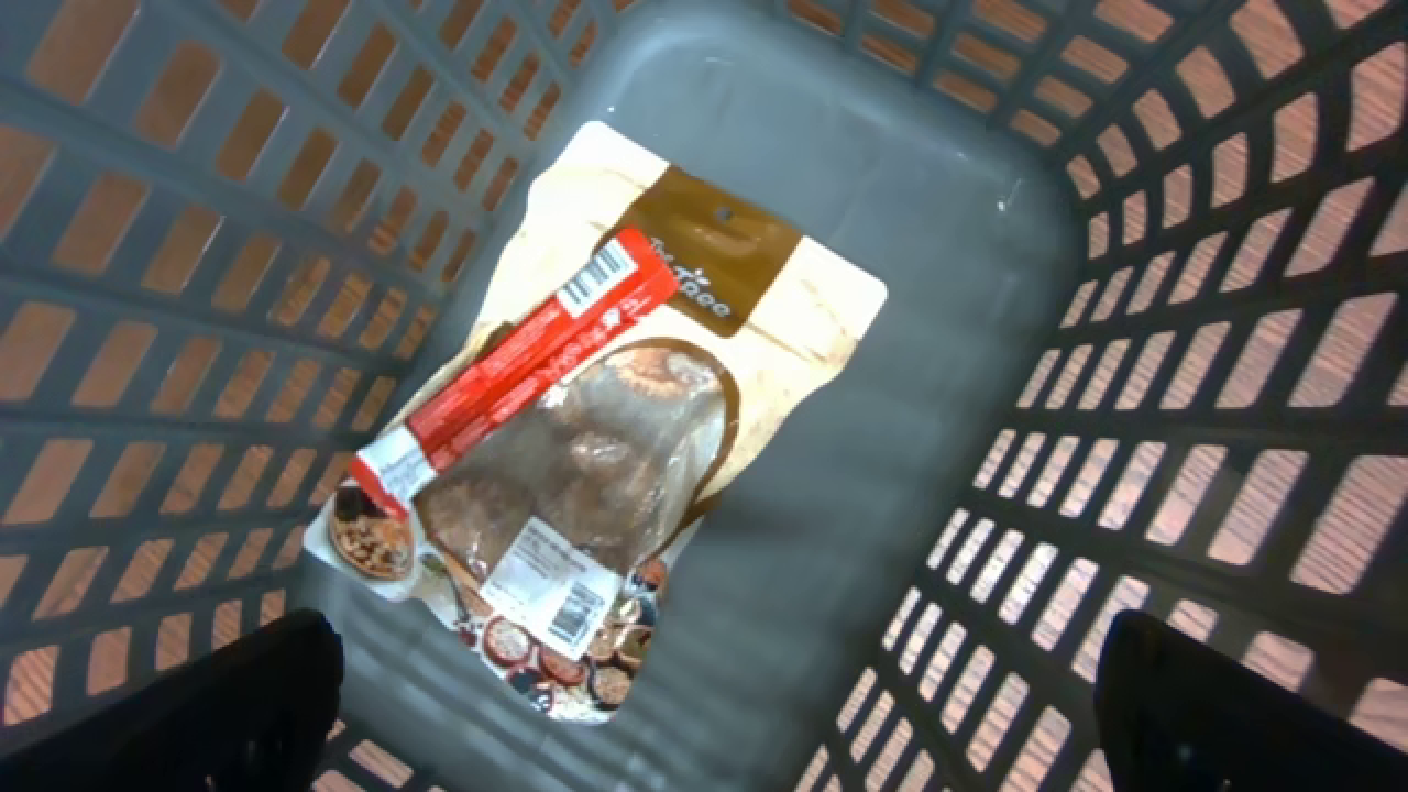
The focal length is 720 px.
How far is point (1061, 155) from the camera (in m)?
0.289
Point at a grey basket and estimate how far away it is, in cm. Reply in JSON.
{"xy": [1116, 163], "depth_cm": 26.5}
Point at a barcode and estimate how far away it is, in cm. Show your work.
Pixel: (608, 267)
Endpoints: (567, 310), (626, 251)
Span in the image = sqrt((626 - 567)^2 + (310 - 251)^2) = 83 px
Actual span ≈ 3.4 cm
Depth = focal length * actual span / span in the image = 720 * 3.4 / 83 = 29.5 cm
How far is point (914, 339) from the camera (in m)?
0.310
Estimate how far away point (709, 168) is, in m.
0.324
